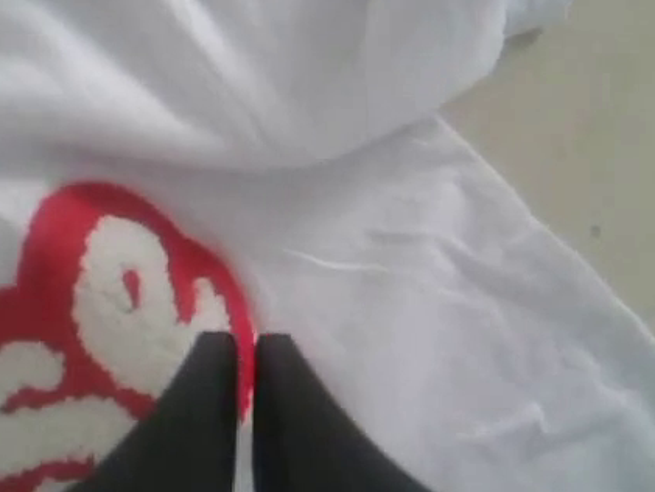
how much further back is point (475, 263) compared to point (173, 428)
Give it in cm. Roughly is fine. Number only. 14
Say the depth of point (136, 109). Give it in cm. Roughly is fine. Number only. 19
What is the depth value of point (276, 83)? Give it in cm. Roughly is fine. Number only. 21
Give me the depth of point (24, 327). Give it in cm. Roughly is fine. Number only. 16
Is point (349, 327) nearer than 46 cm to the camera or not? yes
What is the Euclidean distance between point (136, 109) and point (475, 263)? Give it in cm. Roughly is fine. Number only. 11
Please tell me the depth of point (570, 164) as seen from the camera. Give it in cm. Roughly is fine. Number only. 26
